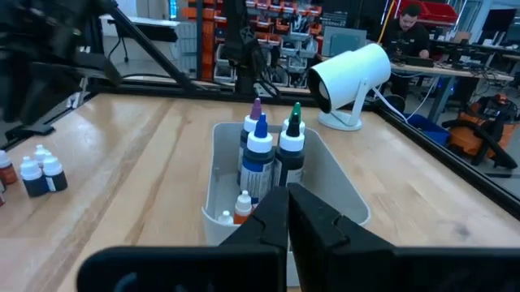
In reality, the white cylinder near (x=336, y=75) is 0.086 meters wide.
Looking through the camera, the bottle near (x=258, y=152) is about 0.289 meters away.
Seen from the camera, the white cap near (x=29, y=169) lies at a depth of 0.292 meters.
